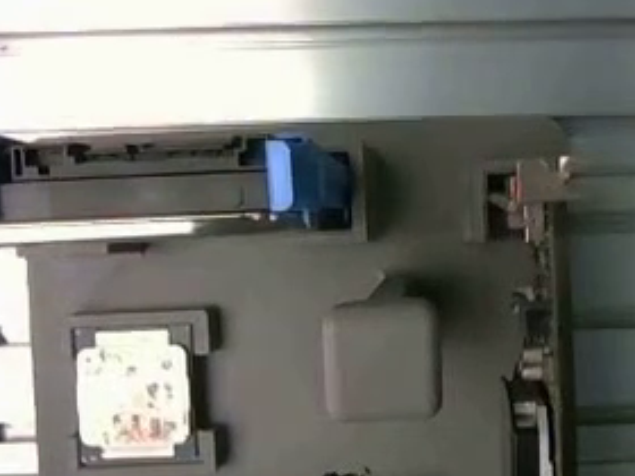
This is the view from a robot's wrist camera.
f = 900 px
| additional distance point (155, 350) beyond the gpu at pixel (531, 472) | 3.1 inches |
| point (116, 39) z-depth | 15.2 inches |
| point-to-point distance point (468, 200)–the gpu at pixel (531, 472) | 4.0 inches |
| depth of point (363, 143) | 13.1 inches |
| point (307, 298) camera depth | 14.6 inches |
